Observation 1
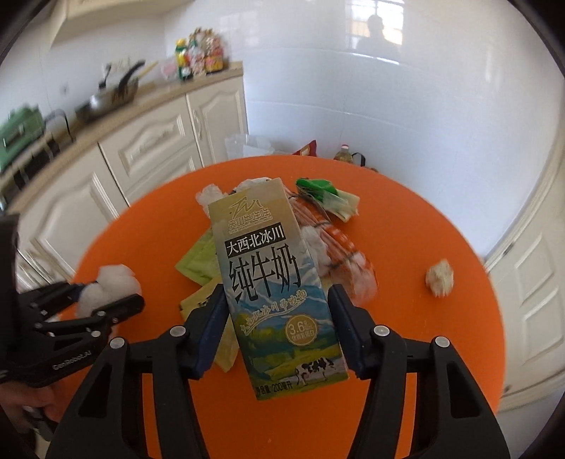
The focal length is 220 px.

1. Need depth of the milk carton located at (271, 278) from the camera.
around 3.9 inches
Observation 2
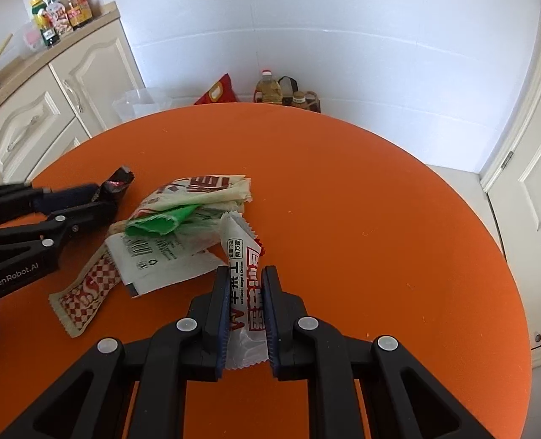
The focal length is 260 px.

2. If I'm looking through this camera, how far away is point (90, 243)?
around 6.4 inches
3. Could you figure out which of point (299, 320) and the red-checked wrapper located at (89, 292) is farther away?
the red-checked wrapper located at (89, 292)
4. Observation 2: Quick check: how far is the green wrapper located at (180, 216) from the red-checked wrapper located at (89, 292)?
around 3.5 inches
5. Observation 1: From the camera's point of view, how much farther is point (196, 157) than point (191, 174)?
around 21.2 inches
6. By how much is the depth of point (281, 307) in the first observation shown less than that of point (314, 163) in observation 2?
3.8 inches
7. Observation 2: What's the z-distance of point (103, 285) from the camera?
around 5.7 inches
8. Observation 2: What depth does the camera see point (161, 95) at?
around 36.1 inches
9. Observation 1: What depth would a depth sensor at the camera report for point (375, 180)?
around 11.6 inches
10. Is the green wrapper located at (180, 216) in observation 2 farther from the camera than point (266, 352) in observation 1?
yep
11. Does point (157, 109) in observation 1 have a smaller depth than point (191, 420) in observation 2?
nope
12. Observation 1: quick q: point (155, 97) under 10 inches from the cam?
nope
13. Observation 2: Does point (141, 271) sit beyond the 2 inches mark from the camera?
yep
